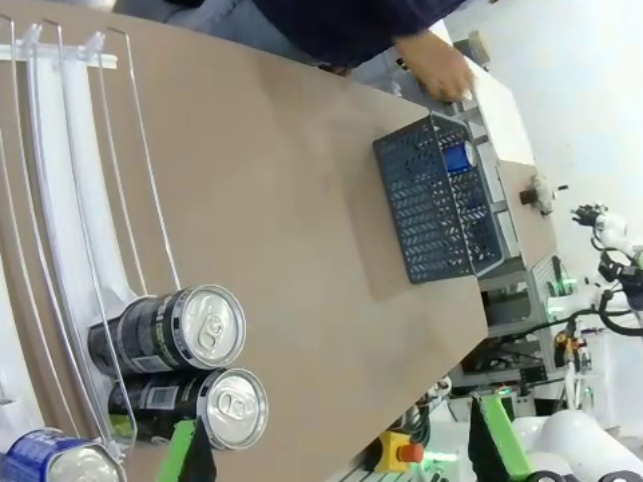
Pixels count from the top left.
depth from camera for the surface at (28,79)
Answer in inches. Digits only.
14.9
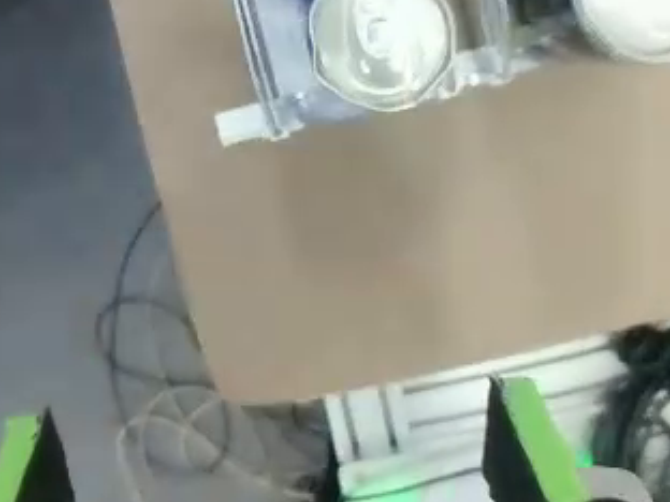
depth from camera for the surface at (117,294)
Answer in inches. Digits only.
55.4
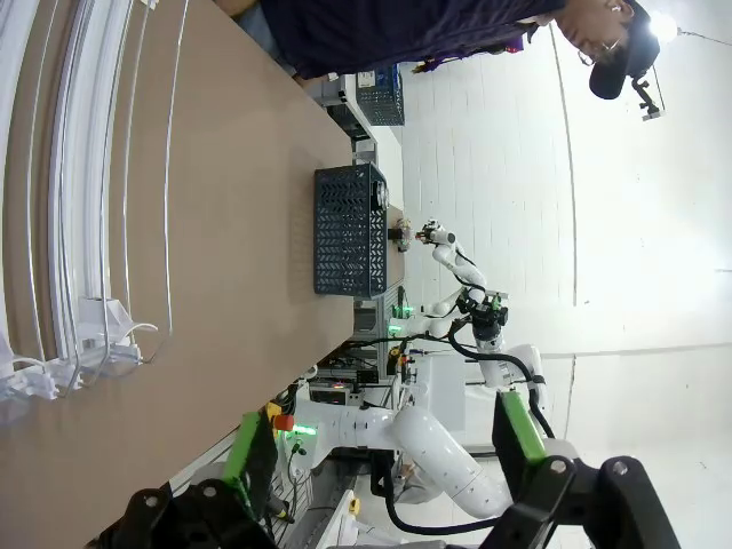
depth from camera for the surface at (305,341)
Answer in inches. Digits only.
33.4
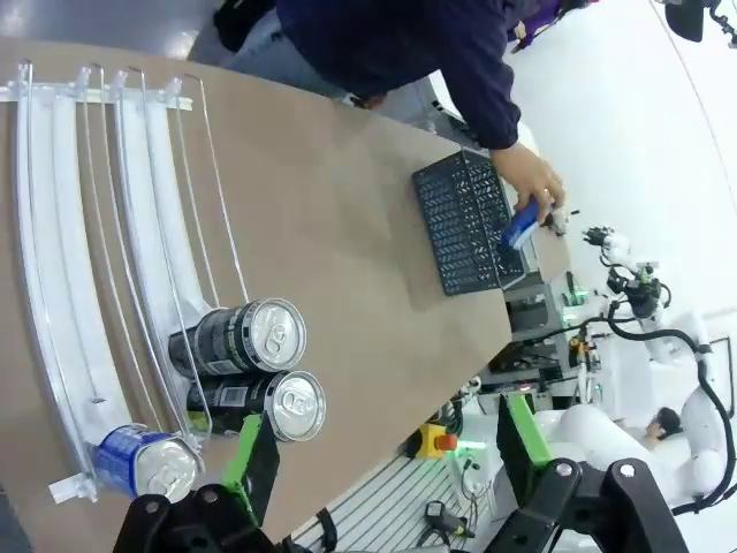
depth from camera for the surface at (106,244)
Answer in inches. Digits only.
13.3
